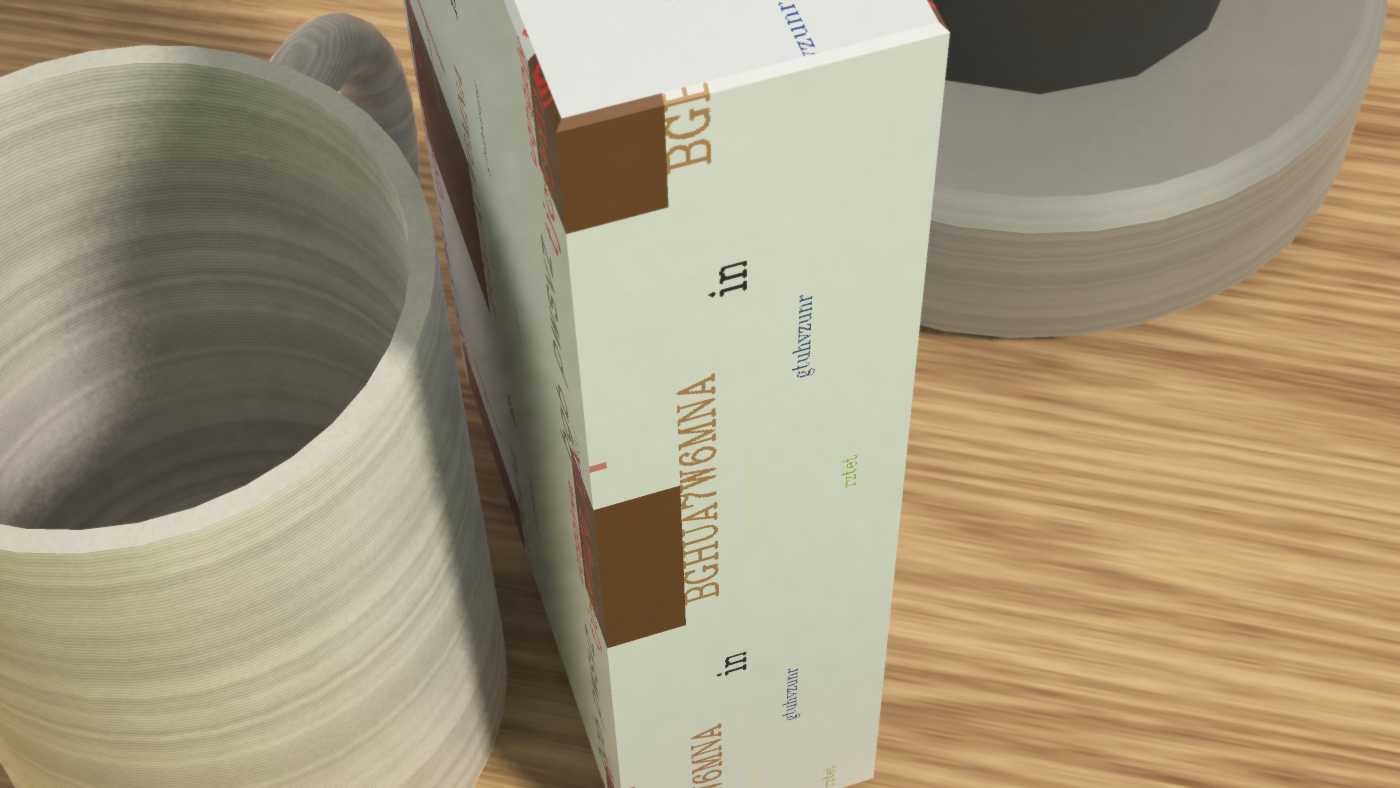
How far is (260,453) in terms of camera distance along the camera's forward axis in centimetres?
35.7

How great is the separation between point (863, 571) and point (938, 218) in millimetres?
89

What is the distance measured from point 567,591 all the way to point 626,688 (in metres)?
0.024

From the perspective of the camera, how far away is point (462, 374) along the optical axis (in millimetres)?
380

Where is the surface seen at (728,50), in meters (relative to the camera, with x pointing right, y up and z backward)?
(0.003, 0.031, -0.208)

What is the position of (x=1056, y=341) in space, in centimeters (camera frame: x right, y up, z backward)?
(6.0, 0.9, -38.2)

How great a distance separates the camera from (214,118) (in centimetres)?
29.4

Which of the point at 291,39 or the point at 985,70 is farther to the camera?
the point at 985,70

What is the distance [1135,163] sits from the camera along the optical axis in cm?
35.9

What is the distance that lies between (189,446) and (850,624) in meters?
0.115

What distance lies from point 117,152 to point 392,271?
0.129 feet

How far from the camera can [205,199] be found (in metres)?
0.307

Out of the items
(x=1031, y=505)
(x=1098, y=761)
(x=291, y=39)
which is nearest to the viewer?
(x=291, y=39)

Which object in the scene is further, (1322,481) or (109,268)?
(1322,481)

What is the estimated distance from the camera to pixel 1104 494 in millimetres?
364

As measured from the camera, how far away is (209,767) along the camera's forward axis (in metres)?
0.287

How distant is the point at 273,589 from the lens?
0.856ft

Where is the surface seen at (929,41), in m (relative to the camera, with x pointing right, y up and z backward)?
(0.021, 0.032, -0.210)

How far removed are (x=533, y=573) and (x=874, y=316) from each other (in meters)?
0.127

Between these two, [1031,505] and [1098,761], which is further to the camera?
[1031,505]

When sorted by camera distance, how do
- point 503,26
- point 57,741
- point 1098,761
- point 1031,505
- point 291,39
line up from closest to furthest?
1. point 503,26
2. point 57,741
3. point 291,39
4. point 1098,761
5. point 1031,505

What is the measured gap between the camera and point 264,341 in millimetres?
333

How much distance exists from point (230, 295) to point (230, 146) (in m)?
0.033
